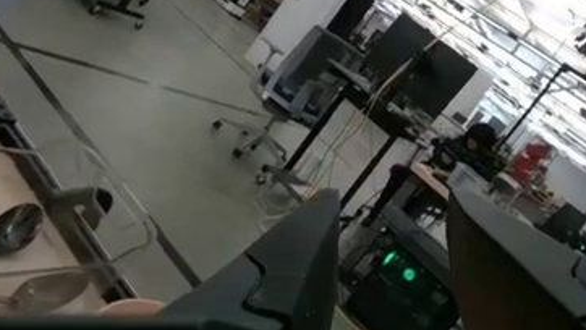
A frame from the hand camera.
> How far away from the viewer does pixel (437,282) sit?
approximately 2.84 m
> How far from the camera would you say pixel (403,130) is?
approximately 3.38 m
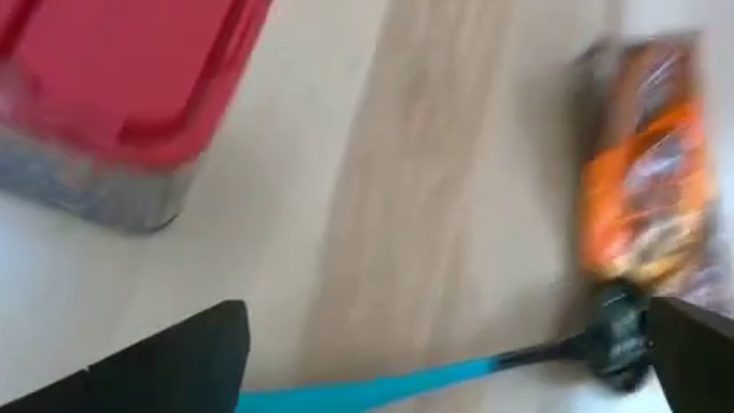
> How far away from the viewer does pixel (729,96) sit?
approximately 0.26 m
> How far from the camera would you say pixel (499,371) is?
approximately 0.18 m
